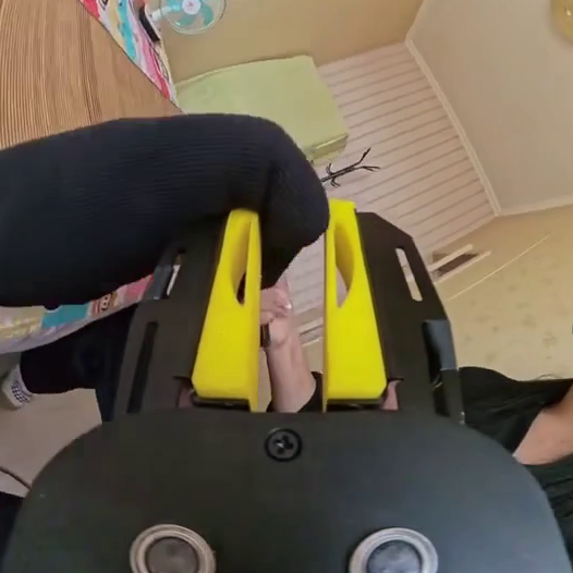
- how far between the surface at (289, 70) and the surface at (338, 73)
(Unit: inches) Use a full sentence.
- The real-world distance between the surface at (289, 70) and the surface at (338, 73) is approximately 29.0 inches.
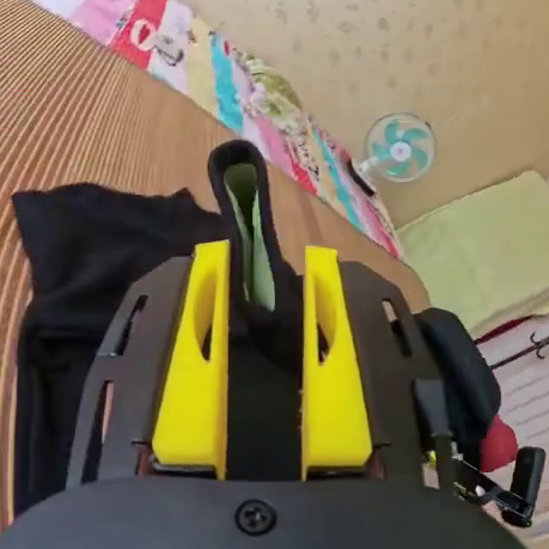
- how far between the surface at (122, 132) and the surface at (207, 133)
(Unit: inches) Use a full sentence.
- The real-world distance between the surface at (122, 132) and the surface at (207, 133) is approximately 10.2 inches.
